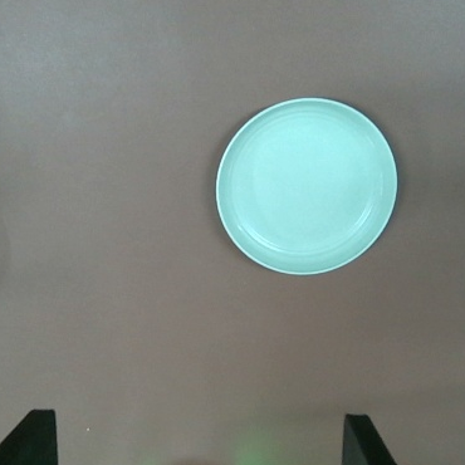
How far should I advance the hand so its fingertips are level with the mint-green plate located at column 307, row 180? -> The mint-green plate located at column 307, row 180: 40.1 centimetres.
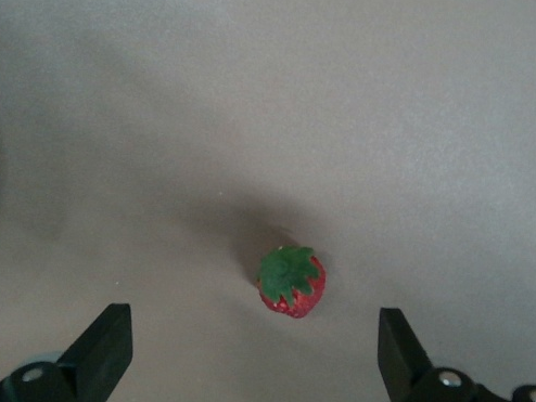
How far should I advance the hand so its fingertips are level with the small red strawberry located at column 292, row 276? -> The small red strawberry located at column 292, row 276: 1.6 centimetres.
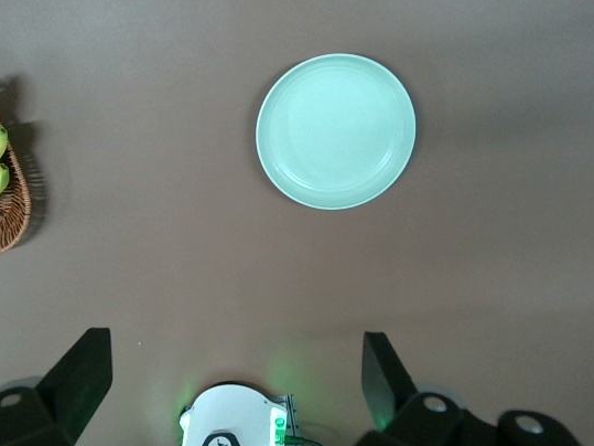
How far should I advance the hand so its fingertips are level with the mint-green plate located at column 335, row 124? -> The mint-green plate located at column 335, row 124: 39.7 centimetres.
